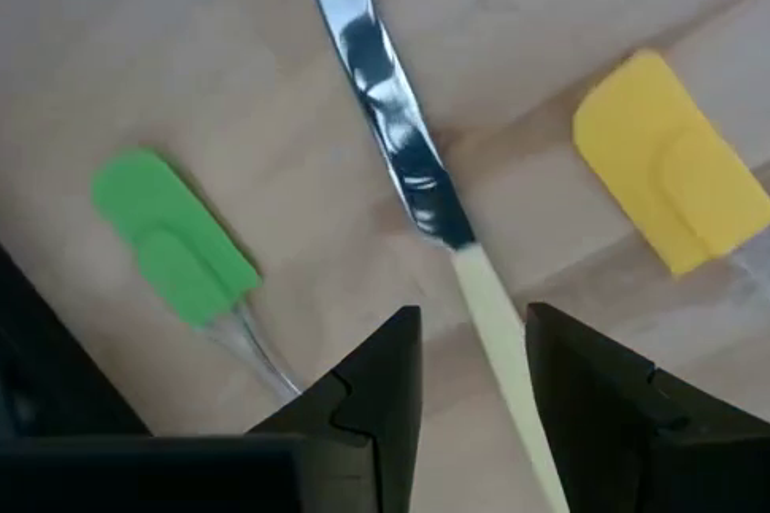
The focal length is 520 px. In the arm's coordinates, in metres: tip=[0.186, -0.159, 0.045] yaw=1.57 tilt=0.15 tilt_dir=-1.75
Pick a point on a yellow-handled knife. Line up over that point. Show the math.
Yellow-handled knife: pixel (491, 307)
Where the gripper would land: (479, 237)
Gap right in the image ≈ 0.004 m
Gap up in the image ≈ -0.023 m
Image right, in the arm's axes = (cos(yaw), sin(yaw)) = (cos(1.57), sin(1.57)) = (0.001, 1.000)
Image up, in the arm's axes = (-sin(yaw), cos(yaw)) = (-1.000, 0.001)
Move = gap right · image right + gap up · image up = 0.004 · (0.001, 1.000) + (-0.023) · (-1.000, 0.001) = (0.023, 0.004) m
Target = tip + move = (0.186, -0.159) + (0.023, 0.004) = (0.209, -0.155) m
Length of the move = √(0.023² + 0.004²) = 0.023 m
Lined up to begin with (within 0.02 m)? 0.023 ≥ 0.02, so no
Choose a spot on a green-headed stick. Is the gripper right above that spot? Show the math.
Green-headed stick: pixel (170, 243)
Where the gripper would land: (479, 237)
Gap right in the image ≈ -0.109 m
Gap up in the image ≈ -0.009 m
Image right, in the arm's axes = (cos(yaw), sin(yaw)) = (cos(1.57), sin(1.57)) = (0.001, 1.000)
Image up, in the arm's axes = (-sin(yaw), cos(yaw)) = (-1.000, 0.001)
Move = gap right · image right + gap up · image up = -0.109 · (0.001, 1.000) + (-0.009) · (-1.000, 0.001) = (0.009, -0.109) m
Target = tip + move = (0.186, -0.159) + (0.009, -0.109) = (0.195, -0.268) m
Length of the move = √(0.009² + (-0.109)²) = 0.109 m
Lined up (within 0.02 m)? 0.109 ≥ 0.02, so no
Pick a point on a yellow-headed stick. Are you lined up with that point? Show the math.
Yellow-headed stick: pixel (673, 181)
Where the gripper would land: (479, 237)
Gap right in the image ≈ 0.053 m
Gap up in the image ≈ 0.020 m
Image right, in the arm's axes = (cos(yaw), sin(yaw)) = (cos(1.57), sin(1.57)) = (0.001, 1.000)
Image up, in the arm's axes = (-sin(yaw), cos(yaw)) = (-1.000, 0.001)
Move = gap right · image right + gap up · image up = 0.053 · (0.001, 1.000) + 0.020 · (-1.000, 0.001) = (-0.020, 0.053) m
Target = tip + move = (0.186, -0.159) + (-0.020, 0.053) = (0.166, -0.106) m
Length of the move = √((-0.020)² + 0.053²) = 0.057 m
Lined up (within 0.02 m)? 0.057 ≥ 0.02, so no
